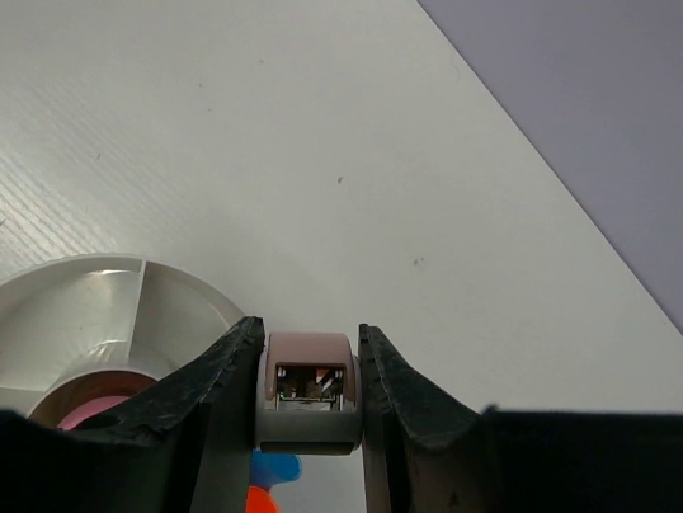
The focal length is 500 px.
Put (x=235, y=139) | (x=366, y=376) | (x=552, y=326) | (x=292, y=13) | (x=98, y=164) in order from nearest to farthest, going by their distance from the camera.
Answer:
(x=366, y=376), (x=98, y=164), (x=235, y=139), (x=292, y=13), (x=552, y=326)

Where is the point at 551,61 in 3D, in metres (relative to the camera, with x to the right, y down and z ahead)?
(0.142, -0.132, 0.345)

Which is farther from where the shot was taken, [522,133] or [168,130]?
[522,133]

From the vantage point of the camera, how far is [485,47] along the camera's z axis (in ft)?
1.22

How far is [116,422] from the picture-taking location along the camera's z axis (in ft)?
0.24

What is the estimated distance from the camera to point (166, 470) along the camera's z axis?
65 millimetres

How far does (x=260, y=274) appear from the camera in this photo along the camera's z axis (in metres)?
0.32

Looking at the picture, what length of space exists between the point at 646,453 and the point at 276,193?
0.31 meters

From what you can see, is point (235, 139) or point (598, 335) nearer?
point (235, 139)

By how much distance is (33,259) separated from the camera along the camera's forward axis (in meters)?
0.27

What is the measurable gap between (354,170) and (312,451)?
0.25 metres

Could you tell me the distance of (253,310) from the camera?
31.7cm

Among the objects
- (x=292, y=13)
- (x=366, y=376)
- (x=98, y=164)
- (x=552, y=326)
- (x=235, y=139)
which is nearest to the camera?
(x=366, y=376)

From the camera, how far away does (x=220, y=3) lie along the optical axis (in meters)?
0.33

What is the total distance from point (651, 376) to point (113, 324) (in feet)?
1.47

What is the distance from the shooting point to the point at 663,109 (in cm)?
32.0

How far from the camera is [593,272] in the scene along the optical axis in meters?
0.43

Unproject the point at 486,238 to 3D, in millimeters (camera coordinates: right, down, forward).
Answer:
(112, -14, 389)

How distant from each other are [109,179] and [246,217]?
0.274 ft

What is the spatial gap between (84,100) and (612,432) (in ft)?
1.06

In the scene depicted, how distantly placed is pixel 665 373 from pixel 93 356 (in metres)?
0.47

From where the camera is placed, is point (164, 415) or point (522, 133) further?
point (522, 133)

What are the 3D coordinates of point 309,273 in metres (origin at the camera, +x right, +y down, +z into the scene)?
(-0.022, 0.012, 0.333)
